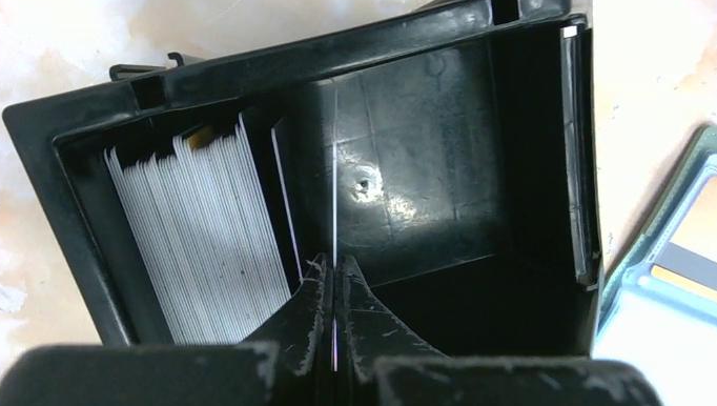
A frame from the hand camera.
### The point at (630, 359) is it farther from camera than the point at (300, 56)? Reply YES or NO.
YES.

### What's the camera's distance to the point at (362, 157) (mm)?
194

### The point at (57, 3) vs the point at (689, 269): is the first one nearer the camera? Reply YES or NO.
YES.

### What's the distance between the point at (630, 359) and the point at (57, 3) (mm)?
314

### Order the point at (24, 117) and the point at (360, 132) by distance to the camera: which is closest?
point at (24, 117)

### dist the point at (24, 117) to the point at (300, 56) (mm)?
68

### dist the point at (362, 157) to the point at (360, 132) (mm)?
11

